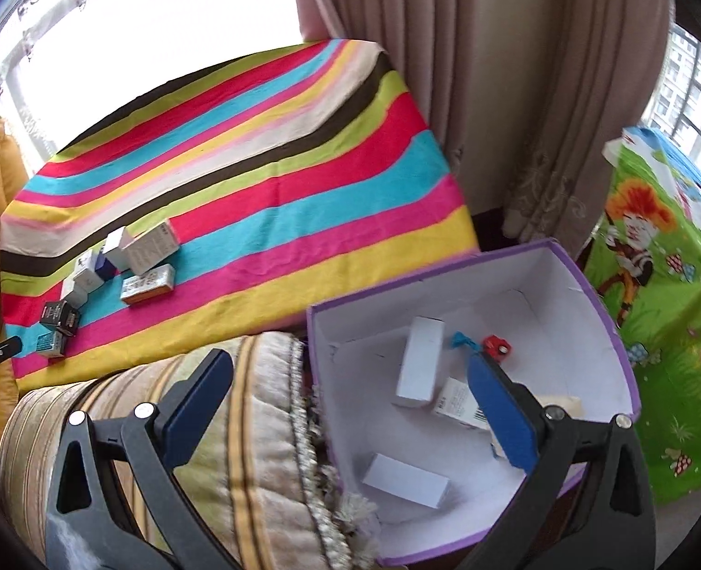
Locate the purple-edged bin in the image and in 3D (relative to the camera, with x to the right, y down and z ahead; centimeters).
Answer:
[546, 312], at (26.2, 4.0, 31.4)

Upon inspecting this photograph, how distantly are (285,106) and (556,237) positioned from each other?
864 mm

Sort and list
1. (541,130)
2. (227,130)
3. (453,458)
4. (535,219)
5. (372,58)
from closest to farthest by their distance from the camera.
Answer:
(453,458)
(372,58)
(227,130)
(541,130)
(535,219)

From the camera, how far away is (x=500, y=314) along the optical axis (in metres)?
0.346

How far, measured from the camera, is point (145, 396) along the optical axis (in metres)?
0.155

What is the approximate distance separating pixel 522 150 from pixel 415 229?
75.4 centimetres

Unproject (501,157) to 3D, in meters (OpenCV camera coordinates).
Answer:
(0.488, -0.402, 0.751)

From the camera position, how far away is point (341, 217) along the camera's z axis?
0.318 metres

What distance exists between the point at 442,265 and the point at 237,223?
0.243 metres

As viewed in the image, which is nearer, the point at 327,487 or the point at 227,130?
the point at 327,487

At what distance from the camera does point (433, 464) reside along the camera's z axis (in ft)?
0.836

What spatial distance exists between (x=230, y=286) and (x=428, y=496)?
293 millimetres

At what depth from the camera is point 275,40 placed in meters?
0.466

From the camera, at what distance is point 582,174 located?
1.751 feet

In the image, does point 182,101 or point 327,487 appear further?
point 182,101

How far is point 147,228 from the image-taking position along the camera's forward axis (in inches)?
13.57

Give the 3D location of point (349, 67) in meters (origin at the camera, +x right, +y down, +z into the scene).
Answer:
(-0.002, -0.361, 0.373)

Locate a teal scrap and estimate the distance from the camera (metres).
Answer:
(462, 339), 0.321 metres

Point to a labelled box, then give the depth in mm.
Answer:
[455, 397], 264 mm

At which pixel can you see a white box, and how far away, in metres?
(419, 368), 0.260 metres

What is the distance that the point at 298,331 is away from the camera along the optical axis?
266 mm
